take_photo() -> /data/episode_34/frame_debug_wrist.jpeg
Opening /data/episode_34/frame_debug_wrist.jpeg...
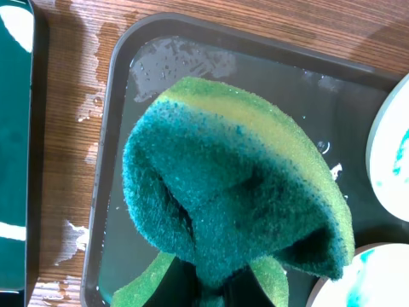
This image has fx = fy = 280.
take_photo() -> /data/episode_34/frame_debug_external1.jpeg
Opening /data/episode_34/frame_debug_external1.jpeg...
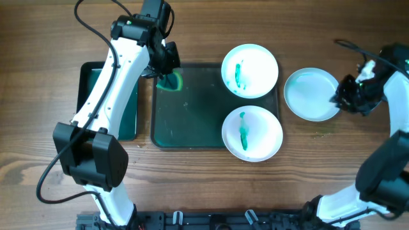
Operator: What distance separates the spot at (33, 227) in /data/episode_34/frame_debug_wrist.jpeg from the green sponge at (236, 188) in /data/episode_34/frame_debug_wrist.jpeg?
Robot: 23.4cm
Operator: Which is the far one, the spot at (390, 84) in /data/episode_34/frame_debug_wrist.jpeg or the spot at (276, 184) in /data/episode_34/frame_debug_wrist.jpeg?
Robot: the spot at (390, 84) in /data/episode_34/frame_debug_wrist.jpeg
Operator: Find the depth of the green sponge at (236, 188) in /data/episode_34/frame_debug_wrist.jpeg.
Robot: 7.3cm
